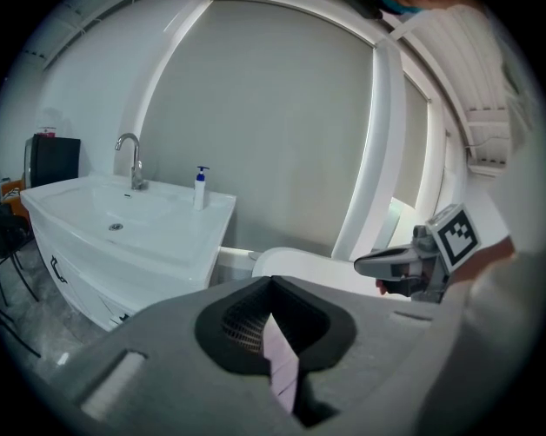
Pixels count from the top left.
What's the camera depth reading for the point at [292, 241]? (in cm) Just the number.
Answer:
90.7
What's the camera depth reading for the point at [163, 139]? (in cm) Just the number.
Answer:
56.6
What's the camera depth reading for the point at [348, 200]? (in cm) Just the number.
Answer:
89.2
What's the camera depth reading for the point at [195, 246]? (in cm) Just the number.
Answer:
25.1
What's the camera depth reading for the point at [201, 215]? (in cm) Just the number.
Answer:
42.3
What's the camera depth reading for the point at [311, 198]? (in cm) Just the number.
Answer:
82.9
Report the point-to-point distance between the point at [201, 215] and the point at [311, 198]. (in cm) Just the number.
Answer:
65.6
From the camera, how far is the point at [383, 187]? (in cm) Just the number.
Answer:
72.0
